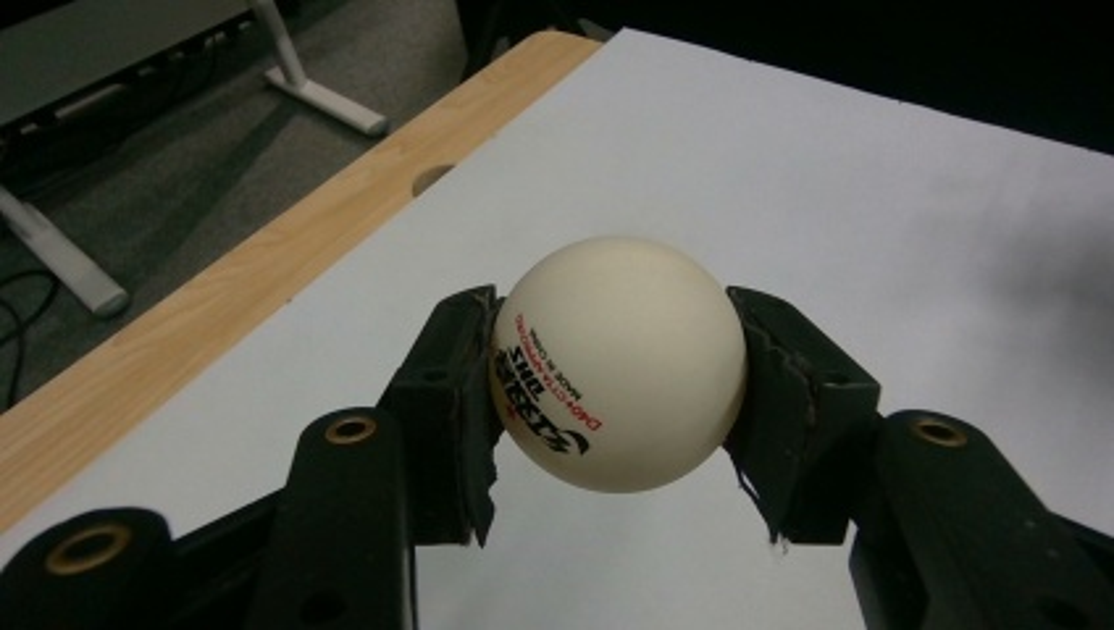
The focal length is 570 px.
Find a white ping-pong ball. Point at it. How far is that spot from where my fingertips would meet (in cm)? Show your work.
Where the fingertips would meet: pixel (608, 348), depth ≈ 11.2 cm
White ping-pong ball: pixel (616, 334), depth ≈ 8.2 cm
Forward = object depth − fingertip depth = 8.2 − 11.2 = -3.0 cm
Right of the fingertips ≈ -0.2 cm
Down from the fingertips ≈ -0.4 cm
Distance = √(forward² + right² + down²) = √((-3.0)² + (-0.2)² + (-0.4)²) = 3.0 cm
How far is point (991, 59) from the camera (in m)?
0.619
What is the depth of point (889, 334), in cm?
31.2
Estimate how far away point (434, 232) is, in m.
0.379
